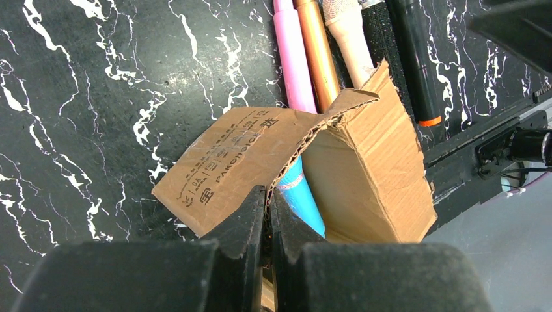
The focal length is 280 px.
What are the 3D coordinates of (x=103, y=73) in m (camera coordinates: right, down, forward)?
(-0.188, -0.096, 0.313)

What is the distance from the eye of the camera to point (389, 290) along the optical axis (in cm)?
3.0

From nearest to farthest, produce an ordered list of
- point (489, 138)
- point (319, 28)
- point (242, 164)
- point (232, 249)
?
point (232, 249) → point (242, 164) → point (319, 28) → point (489, 138)

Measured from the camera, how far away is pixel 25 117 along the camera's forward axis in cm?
29.5

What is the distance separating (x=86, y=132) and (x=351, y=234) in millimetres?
349

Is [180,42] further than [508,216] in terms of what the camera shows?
No

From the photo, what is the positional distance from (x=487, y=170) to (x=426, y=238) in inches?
7.14

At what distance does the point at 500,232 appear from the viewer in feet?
1.903

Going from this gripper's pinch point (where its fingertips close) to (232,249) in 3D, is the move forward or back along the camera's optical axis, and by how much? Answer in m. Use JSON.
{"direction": "back", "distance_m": 0.079}

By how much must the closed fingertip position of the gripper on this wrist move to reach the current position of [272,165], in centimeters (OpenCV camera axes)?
(0.3, -1.4, 0.9)

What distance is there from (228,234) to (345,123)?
0.538ft

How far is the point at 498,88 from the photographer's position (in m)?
0.526

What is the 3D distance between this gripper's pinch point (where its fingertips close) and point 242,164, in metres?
0.035

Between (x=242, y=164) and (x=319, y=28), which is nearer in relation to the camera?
(x=242, y=164)

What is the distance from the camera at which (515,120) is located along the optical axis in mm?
550

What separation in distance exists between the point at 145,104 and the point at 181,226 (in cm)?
15.9

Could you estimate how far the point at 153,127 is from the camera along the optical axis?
0.338 metres

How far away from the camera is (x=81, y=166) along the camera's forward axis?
317mm

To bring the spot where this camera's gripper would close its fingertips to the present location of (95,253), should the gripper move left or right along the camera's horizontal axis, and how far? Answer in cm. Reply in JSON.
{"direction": "left", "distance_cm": 1.8}

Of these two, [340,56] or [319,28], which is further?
[340,56]

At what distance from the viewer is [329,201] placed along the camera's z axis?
1.132 feet

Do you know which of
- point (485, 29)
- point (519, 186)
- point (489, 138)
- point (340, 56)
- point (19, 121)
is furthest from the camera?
point (519, 186)

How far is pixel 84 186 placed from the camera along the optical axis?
321 millimetres

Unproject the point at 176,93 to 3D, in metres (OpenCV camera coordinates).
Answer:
(-0.114, -0.079, 0.341)

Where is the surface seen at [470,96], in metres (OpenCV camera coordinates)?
(0.363, -0.113, 0.505)

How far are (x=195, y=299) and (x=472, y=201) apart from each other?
650mm

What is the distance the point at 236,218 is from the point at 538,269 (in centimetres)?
86.8
